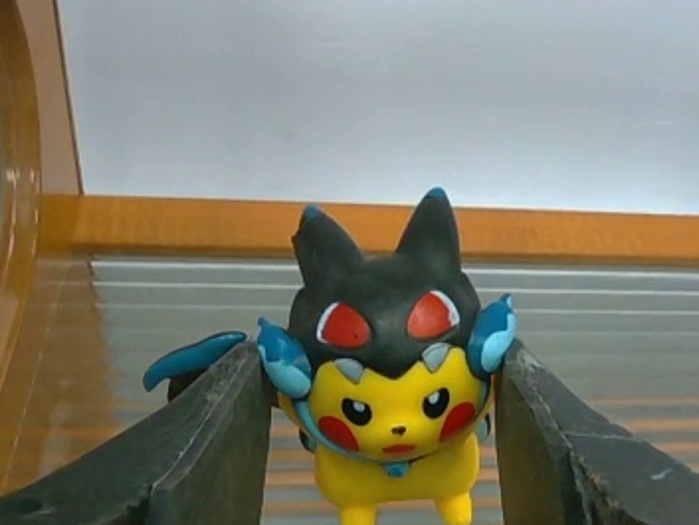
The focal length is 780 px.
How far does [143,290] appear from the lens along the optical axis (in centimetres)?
24.3

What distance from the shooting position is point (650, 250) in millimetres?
274

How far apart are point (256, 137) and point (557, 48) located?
206mm

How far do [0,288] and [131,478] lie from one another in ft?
0.435

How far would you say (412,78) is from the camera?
1.644ft

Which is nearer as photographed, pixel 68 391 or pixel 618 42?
pixel 68 391

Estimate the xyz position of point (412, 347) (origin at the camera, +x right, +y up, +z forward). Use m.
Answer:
(0.010, -0.014, 0.124)

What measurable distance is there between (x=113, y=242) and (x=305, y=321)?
137 mm

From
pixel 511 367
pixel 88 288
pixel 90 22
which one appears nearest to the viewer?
pixel 511 367

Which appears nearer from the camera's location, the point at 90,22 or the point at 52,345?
the point at 52,345

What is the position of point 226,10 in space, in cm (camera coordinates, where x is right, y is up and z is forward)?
(-7.3, 15.0, 46.2)

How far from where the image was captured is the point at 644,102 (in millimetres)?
530

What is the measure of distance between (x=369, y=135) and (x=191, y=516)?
1.487 ft

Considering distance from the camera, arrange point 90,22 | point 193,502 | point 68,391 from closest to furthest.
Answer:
point 193,502 < point 68,391 < point 90,22

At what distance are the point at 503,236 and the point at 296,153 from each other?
28.0cm

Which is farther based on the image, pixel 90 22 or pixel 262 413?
pixel 90 22

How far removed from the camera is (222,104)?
1.636ft

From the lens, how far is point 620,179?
0.569 m

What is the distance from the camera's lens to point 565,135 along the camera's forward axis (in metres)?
0.540

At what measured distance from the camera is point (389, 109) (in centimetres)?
51.4

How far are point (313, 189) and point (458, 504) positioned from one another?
1.339 feet

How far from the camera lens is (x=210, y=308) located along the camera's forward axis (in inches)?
9.44

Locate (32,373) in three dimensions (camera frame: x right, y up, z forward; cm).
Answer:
(-8.3, -2.9, 20.5)
